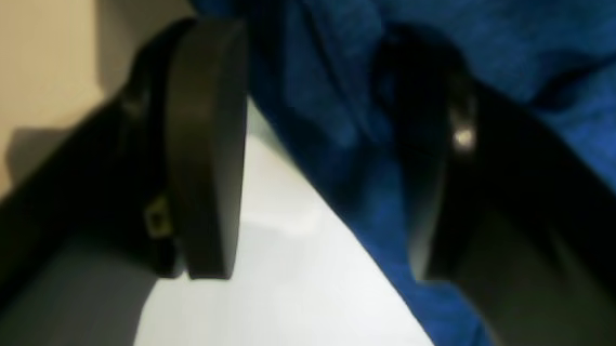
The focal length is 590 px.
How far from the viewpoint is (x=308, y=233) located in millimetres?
138

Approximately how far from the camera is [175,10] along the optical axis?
12.1 cm

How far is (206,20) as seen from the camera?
0.314 ft

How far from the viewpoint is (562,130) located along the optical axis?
0.403 ft

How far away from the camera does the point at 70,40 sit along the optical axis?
125 millimetres

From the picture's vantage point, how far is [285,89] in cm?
12.3

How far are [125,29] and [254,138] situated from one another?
0.036 meters

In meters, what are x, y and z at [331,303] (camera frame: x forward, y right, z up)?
(0.145, 0.006, -0.030)

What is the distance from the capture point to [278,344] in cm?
15.1

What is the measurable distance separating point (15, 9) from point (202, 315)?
8.2 cm

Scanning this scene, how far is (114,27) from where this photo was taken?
12.3cm

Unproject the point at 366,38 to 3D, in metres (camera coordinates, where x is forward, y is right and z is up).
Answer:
(0.116, 0.012, 0.027)

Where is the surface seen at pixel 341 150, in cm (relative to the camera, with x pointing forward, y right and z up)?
(12.6, 0.7, 0.5)

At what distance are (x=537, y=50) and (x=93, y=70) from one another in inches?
3.67

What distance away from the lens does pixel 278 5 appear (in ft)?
0.383
